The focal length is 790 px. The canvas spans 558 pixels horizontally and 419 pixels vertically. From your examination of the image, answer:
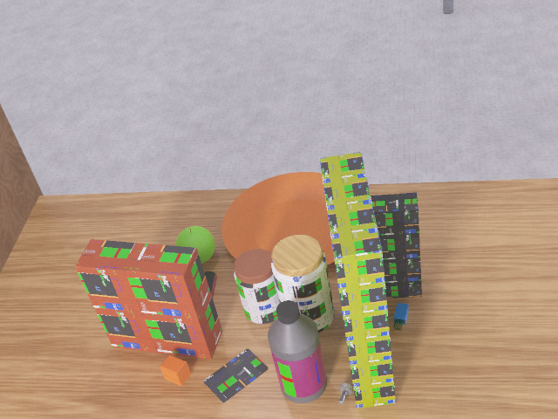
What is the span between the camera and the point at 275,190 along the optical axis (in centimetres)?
145.9

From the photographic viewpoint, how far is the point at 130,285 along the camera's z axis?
112.8 cm

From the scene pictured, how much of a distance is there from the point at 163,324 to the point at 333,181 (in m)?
0.364

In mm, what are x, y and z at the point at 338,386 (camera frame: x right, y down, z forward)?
(87, 256, 1140)

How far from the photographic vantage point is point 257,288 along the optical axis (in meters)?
1.183

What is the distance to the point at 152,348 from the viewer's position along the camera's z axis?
1.231 meters

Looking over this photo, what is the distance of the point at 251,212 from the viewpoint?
143.0 centimetres

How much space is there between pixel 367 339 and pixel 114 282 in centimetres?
37.7

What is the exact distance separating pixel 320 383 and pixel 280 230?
350 millimetres

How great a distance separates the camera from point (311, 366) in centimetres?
107.9

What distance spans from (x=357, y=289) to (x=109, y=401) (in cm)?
46.5

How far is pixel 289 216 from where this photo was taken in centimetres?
141.6

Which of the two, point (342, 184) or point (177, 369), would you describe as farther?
point (177, 369)

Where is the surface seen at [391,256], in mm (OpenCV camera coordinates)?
(168, 70, 1180)

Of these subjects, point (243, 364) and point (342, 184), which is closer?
point (342, 184)

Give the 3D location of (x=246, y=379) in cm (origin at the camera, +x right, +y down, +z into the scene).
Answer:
(-4.9, 25.3, 117.2)

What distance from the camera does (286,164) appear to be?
8.595ft

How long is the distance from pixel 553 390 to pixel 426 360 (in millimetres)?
178

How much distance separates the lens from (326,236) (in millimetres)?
1364

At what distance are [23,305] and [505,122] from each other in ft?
5.863
